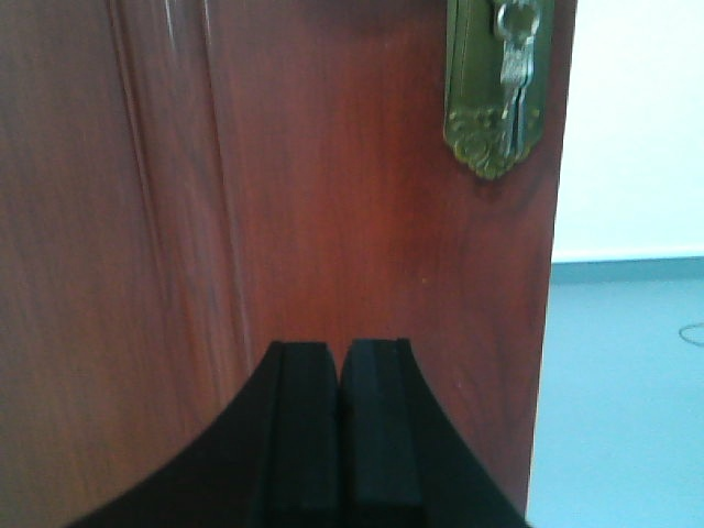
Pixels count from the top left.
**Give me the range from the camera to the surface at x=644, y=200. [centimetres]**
approximately 236.8 centimetres

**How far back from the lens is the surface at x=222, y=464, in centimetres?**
approximately 7.2 centimetres

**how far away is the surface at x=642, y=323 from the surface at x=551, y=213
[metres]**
approximately 2.090 metres

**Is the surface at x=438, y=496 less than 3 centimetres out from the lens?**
no

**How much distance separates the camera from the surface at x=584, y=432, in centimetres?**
approximately 160.4 centimetres

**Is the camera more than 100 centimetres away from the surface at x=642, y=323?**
yes

